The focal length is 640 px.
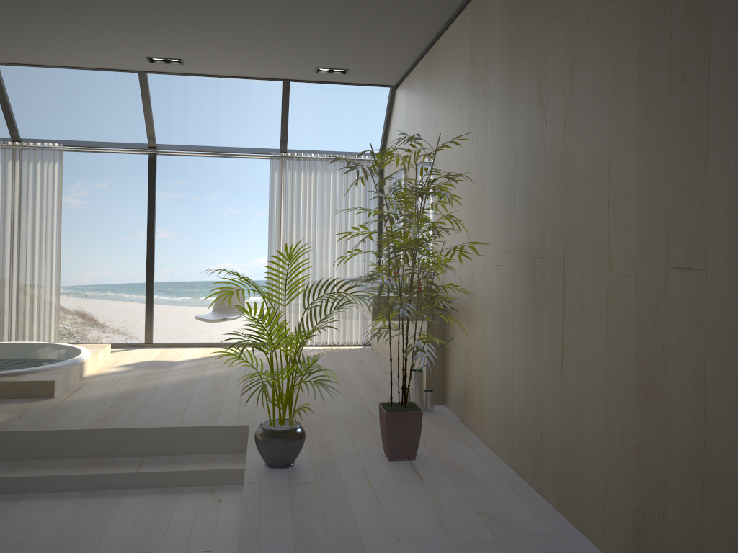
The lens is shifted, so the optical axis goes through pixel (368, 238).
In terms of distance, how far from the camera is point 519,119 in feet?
10.8

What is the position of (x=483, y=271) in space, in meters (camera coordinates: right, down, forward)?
(0.68, 0.20, 3.77)

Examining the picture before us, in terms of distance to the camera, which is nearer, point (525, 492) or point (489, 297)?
point (525, 492)

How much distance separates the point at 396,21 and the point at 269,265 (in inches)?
125

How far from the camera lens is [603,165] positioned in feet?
8.02

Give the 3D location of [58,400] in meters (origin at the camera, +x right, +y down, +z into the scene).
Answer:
(-2.17, 1.14, 4.47)

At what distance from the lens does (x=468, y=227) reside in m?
4.08

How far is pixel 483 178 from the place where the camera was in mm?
3802

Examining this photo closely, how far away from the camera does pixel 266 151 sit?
6942 millimetres

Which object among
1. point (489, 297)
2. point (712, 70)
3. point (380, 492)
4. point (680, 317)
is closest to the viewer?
point (712, 70)

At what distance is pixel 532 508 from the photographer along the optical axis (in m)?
2.78

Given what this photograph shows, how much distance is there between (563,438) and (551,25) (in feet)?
6.04

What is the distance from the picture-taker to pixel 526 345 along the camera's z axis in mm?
3134

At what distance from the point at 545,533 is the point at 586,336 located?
0.80 m

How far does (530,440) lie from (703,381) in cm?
134

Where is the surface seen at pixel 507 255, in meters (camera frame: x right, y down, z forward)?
(0.74, 0.09, 3.41)

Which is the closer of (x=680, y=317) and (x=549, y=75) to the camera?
(x=680, y=317)

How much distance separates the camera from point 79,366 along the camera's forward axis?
5.14 metres

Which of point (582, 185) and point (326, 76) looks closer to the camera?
point (582, 185)

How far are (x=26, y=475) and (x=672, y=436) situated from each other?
329cm

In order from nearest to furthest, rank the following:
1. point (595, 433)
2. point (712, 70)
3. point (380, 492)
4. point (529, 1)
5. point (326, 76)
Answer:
point (712, 70), point (595, 433), point (380, 492), point (529, 1), point (326, 76)

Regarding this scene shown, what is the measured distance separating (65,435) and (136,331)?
13.2 m

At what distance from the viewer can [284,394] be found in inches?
139
